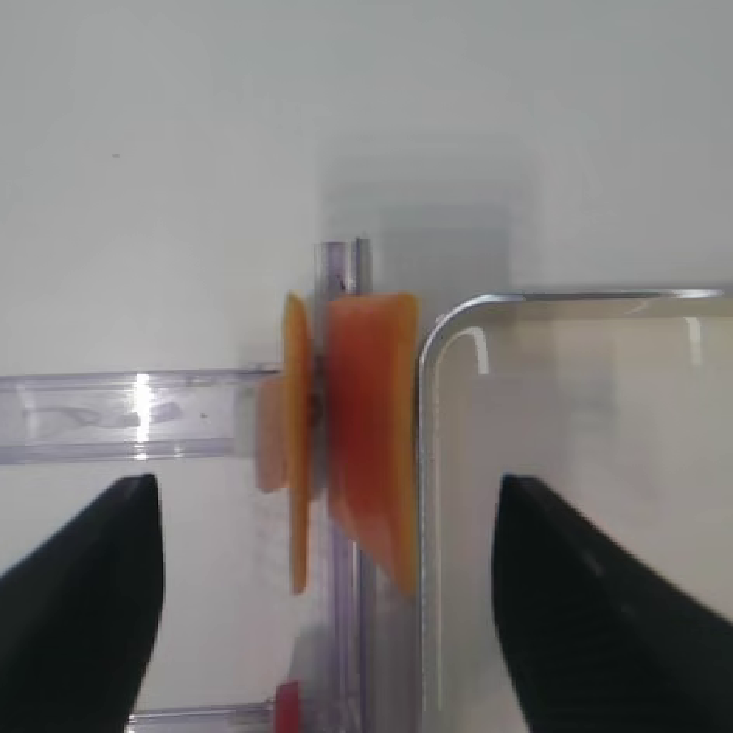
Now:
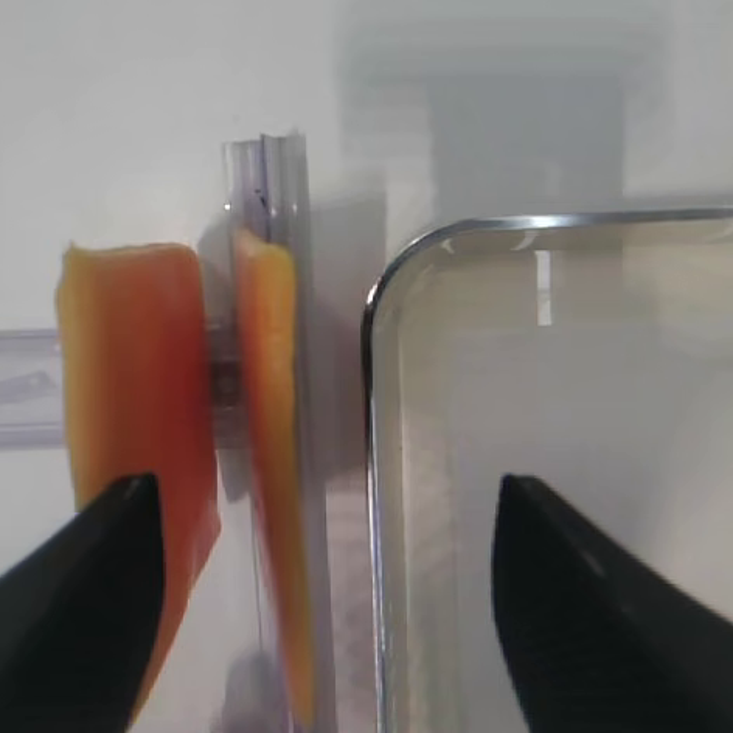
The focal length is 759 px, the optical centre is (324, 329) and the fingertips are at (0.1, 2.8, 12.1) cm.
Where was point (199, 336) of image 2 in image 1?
[307, 374]
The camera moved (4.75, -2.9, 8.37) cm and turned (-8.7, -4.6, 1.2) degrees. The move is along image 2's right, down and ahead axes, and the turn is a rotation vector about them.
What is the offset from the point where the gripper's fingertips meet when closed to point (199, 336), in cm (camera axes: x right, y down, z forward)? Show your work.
Match in image 1: (307, 374)
Lens distortion: small
Without the rotation = (307, 374) rotated by (8.7, 4.6, -1.2) degrees = (368, 258)
Disparity in x = 368 - 199 = 169 px
Pixels from centre = 368 - 324 = 44 px
Depth = (focal length * move right - pixels from centre * move ahead) / disparity = (759 * 4.75 - 44 * 8.37) / 169 = (3605.25 - 368.28) / 169 = 3236.97 / 169 = 19.2 cm
Right of the camera = (x - centre x) * depth / focal length = (199 - 324) * 19.2 / 759 = -3.2 cm
Down from the camera = (y - centre y) * depth / focal length = (336 - 329) * 19.2 / 759 = 0.2 cm
Offset = (right, down, depth) - fingertips = (-3.2, 0.2, 19.2) - (0.1, 2.8, 12.1) = (-3.3, -2.6, 7.1) cm
If I closed now, would that point be between the fingertips? no
